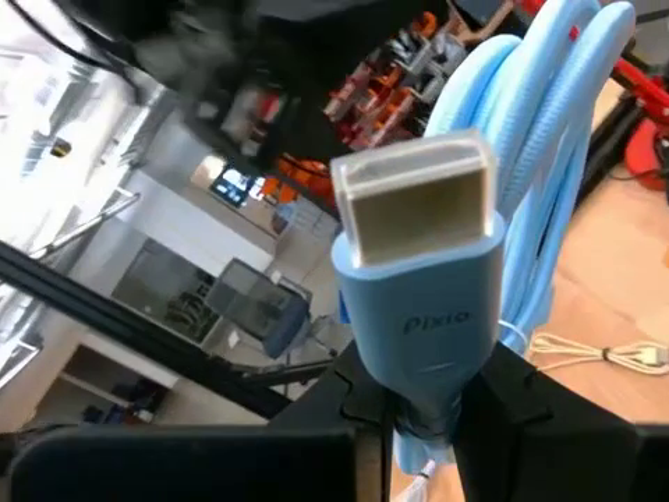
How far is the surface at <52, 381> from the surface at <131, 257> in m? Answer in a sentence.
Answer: My estimate is 1.50 m.
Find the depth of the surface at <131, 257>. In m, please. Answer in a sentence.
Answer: The camera is 5.12 m from the surface at <131, 257>.
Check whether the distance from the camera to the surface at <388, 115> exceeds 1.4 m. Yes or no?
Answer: Yes
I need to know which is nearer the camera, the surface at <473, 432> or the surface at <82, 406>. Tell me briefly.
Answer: Should be the surface at <473, 432>.
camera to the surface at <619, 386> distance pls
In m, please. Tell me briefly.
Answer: 0.42 m, roughly.
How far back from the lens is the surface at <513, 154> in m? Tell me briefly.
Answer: Somewhere near 0.09 m.
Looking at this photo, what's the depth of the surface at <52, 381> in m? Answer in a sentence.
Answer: That's 4.95 m.
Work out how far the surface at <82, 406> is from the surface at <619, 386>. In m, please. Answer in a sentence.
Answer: It's about 5.69 m.
